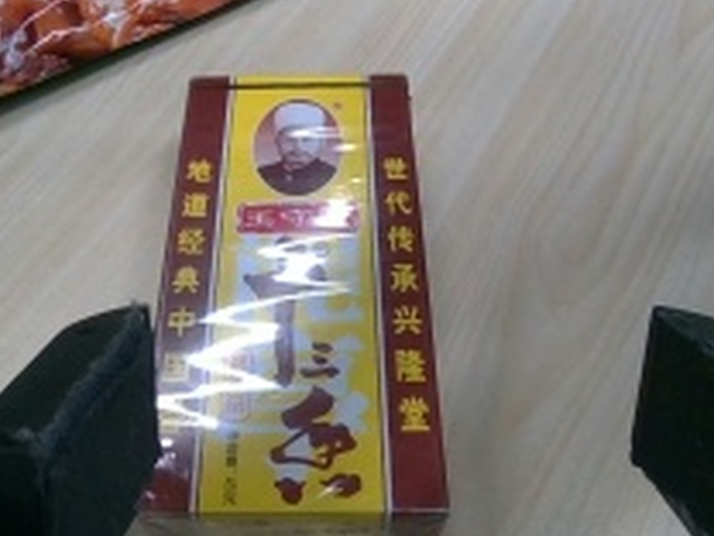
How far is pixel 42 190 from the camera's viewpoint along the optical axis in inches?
8.16

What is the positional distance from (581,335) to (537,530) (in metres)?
0.052

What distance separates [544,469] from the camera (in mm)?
165

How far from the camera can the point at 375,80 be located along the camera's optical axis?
0.202m

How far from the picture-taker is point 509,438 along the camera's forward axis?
0.169 meters

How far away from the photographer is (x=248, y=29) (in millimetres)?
251

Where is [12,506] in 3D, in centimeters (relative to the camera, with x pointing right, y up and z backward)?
(-3.1, -2.1, -6.5)

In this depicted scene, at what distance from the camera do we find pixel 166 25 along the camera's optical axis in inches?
9.58

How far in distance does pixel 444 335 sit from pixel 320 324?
0.132 feet

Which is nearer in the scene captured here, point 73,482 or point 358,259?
point 73,482

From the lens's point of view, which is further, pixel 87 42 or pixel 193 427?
pixel 87 42

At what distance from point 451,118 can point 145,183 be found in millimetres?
93

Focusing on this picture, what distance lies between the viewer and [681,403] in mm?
91

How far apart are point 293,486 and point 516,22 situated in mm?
185

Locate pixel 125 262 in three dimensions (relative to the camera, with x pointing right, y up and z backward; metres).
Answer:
(-0.061, 0.001, -0.194)

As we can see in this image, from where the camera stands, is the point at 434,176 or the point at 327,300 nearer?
the point at 327,300

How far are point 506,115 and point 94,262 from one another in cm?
12.8

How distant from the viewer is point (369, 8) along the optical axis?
0.851 feet

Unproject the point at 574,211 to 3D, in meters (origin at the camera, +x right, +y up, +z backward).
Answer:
(0.060, 0.015, -0.209)

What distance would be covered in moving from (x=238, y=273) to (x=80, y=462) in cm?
9.5

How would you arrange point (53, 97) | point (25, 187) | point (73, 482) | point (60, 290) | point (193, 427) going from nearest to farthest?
point (73, 482) < point (193, 427) < point (60, 290) < point (25, 187) < point (53, 97)

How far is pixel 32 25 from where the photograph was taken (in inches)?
9.23

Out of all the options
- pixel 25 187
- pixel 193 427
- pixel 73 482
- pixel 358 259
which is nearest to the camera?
pixel 73 482
